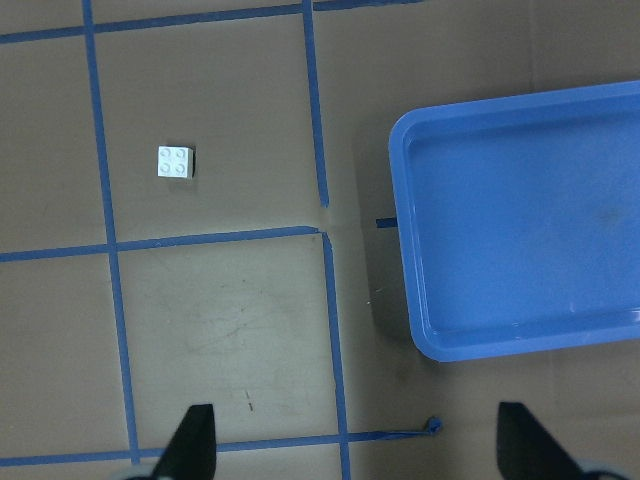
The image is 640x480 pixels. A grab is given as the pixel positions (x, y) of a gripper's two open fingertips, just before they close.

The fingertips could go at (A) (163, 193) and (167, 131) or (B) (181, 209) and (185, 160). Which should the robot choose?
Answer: A

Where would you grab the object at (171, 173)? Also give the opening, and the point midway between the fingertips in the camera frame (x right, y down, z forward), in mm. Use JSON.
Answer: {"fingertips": [[153, 162], [201, 164]], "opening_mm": 54, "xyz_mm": [-159, -86, 510]}

